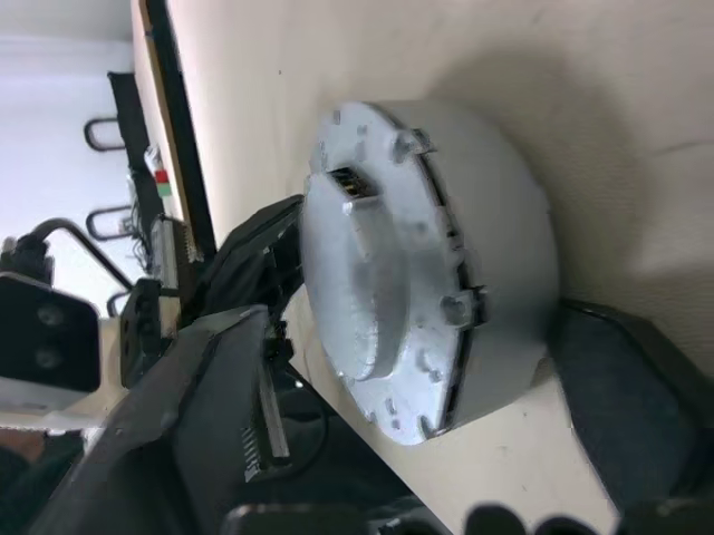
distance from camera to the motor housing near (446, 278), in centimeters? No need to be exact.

8

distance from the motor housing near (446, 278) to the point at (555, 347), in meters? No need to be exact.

0.03

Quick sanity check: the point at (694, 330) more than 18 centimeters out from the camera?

No

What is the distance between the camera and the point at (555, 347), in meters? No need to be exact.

0.09

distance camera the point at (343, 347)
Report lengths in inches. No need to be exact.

5

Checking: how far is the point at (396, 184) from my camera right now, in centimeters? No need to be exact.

9

